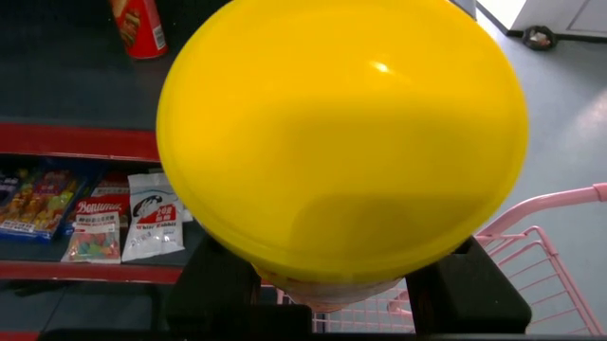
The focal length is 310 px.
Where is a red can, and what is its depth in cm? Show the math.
Pixel: (150, 42)
Edges: (119, 32), (160, 21)
Apparent size = sqrt((160 - 119)^2 + (32 - 21)^2) = 42 px
Physical size: about 6.3 cm
Depth = focal length * physical size / apparent size = 310 * 6.3 / 42 = 46.5 cm
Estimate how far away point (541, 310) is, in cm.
121.6
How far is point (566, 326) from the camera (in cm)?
119.0
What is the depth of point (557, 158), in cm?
188.9
